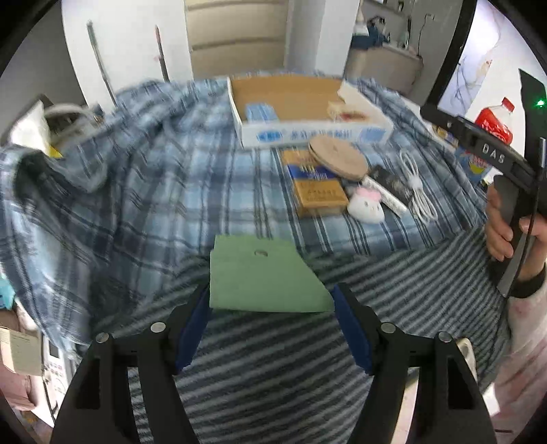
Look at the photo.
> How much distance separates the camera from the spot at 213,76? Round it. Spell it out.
ninety centimetres
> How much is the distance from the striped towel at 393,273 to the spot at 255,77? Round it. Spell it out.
thirty-eight centimetres
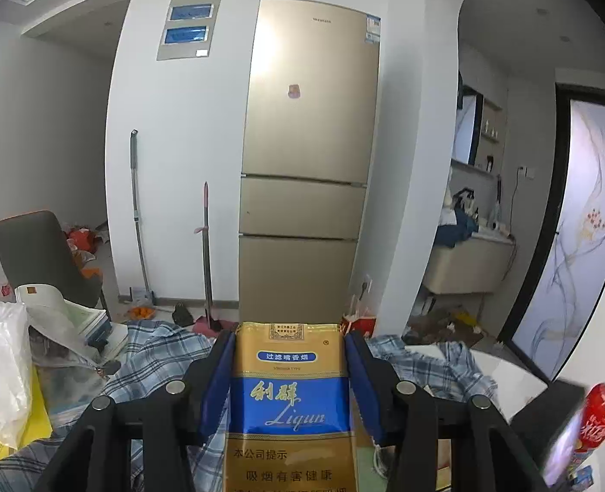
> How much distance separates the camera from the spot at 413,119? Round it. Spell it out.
one hundred fourteen centimetres
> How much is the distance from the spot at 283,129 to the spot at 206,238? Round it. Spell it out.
sixty-four centimetres
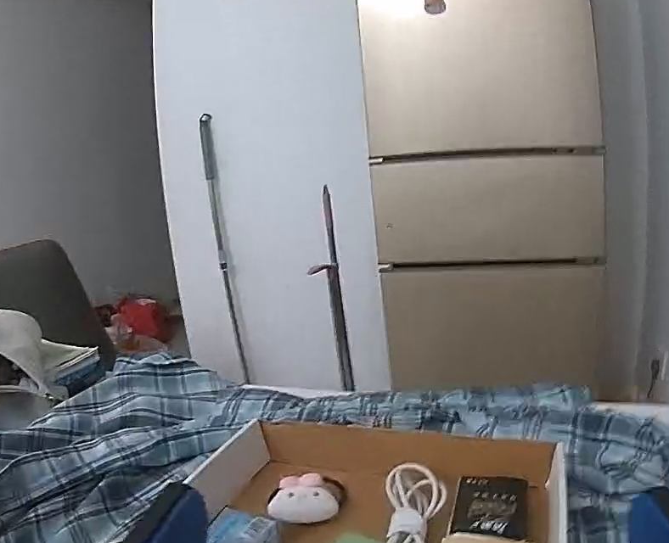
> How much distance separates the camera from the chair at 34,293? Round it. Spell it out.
one hundred five centimetres
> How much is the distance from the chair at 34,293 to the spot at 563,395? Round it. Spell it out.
one hundred eight centimetres
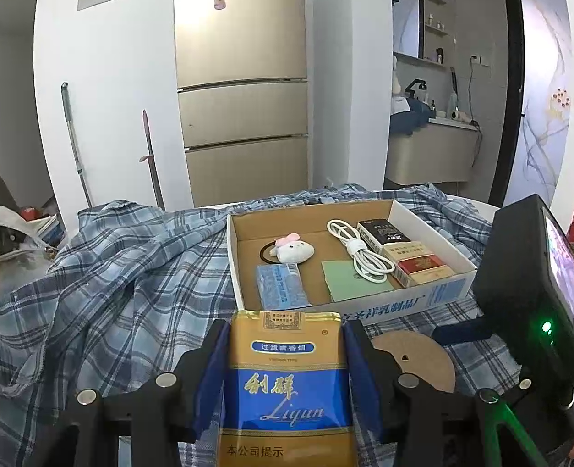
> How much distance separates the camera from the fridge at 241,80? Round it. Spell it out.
ninety-eight centimetres
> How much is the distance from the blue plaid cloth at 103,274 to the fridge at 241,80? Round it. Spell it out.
ninety-five centimetres
